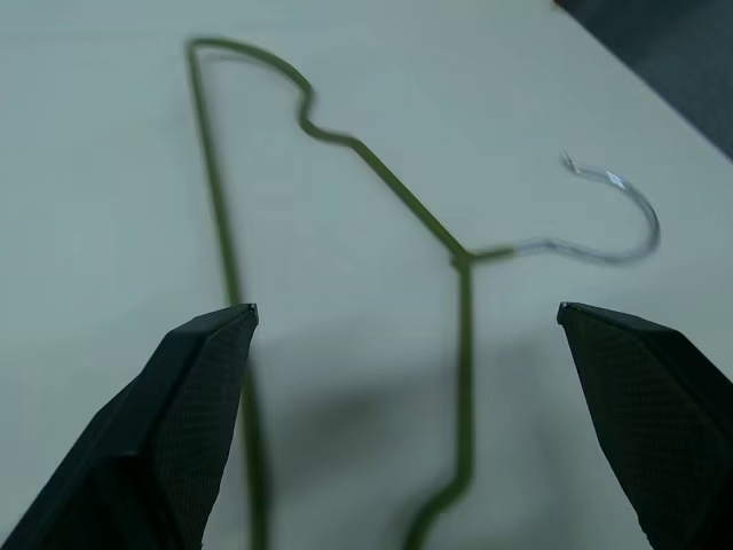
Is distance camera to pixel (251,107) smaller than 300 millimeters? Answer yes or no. Yes.
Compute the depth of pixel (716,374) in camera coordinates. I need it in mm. Around 66 millimeters.
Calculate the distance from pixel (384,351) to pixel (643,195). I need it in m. About 0.156 meters.
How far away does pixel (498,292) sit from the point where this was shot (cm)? 16.5 centimeters, roughly.
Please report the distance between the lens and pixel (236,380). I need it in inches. Somewhere near 3.5 inches.
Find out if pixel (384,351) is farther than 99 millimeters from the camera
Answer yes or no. Yes.
